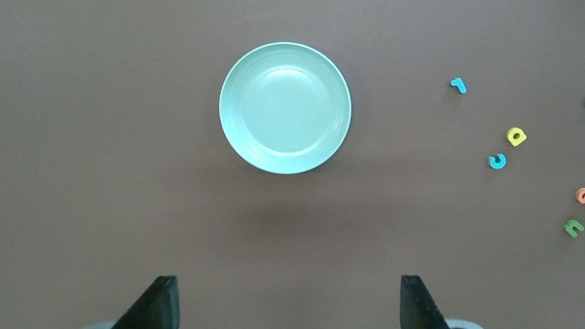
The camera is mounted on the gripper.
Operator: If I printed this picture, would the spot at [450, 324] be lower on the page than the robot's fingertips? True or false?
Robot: true
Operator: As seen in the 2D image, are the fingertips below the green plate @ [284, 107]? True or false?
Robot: true
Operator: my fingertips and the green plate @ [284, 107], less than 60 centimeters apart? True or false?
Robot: true
